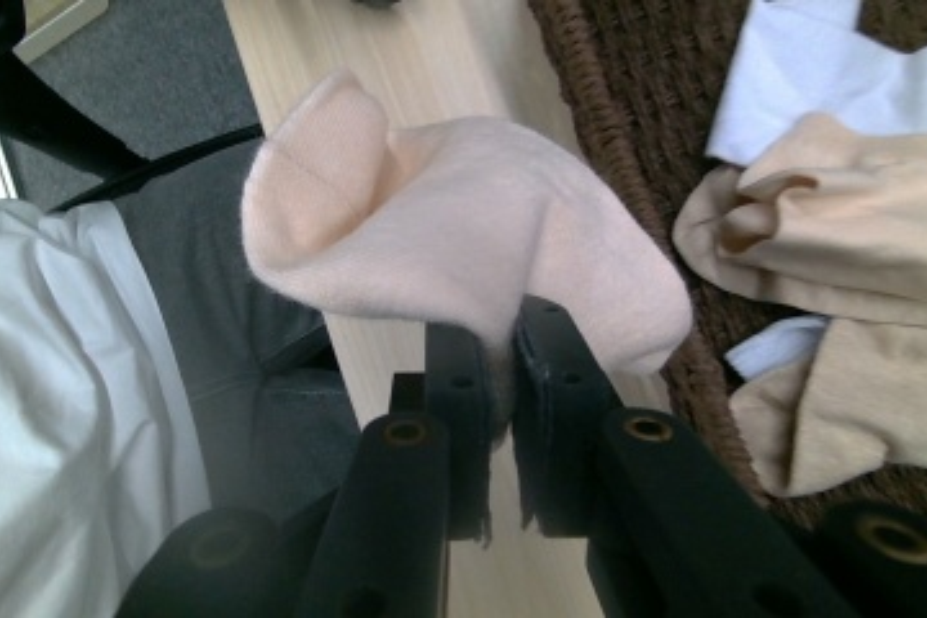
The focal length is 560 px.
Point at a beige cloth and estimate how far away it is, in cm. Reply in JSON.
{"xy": [835, 233], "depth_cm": 22.7}
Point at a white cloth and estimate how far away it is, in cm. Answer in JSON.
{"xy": [50, 482], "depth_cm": 36.9}
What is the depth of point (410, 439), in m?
0.073
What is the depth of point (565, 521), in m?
0.081
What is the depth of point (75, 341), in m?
0.402
